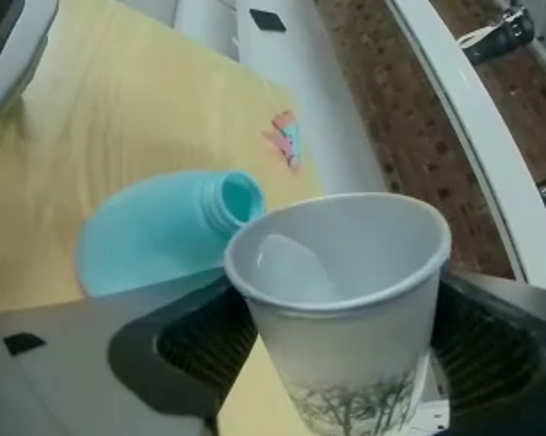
Hey, which is nearer the camera, the spot at (297,6) or the spot at (525,40)?
The spot at (525,40)
Hey, which is nearer the camera, the spot at (388,61) or the spot at (338,250)?
The spot at (338,250)
The spot at (390,105) closer than 60 centimeters to the lens? Return a boolean.
False
